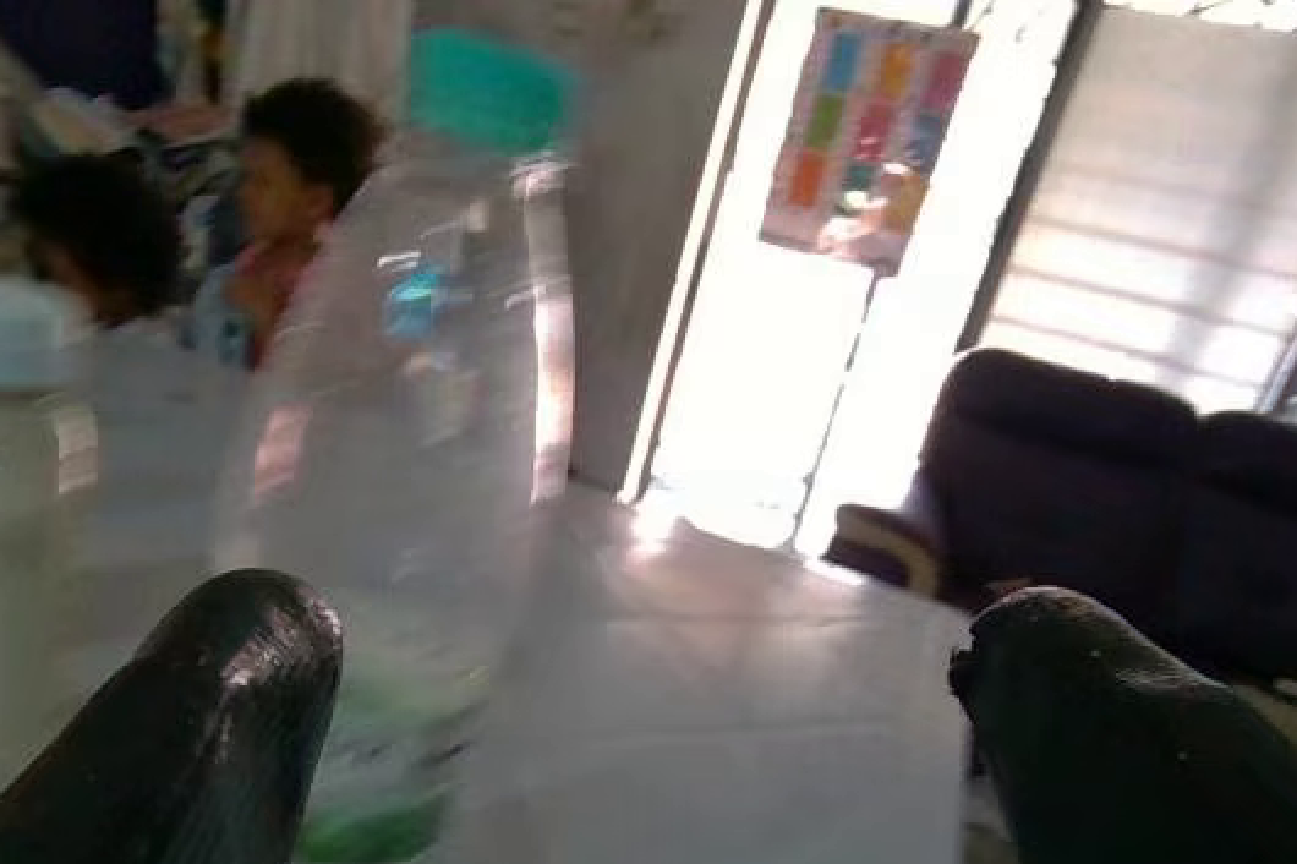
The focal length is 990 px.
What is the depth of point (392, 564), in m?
0.17
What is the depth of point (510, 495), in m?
0.18
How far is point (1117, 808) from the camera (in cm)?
7.4
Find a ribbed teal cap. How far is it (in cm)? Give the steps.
Pixel: (495, 96)
Edges: (408, 69), (569, 120)
Span in the image = sqrt((569 - 408)^2 + (120 - 69)^2) = 169 px
Real span: about 2.9 cm
Distance from the camera = focal length * real span / span in the image = 990 * 2.9 / 169 = 17.0 cm
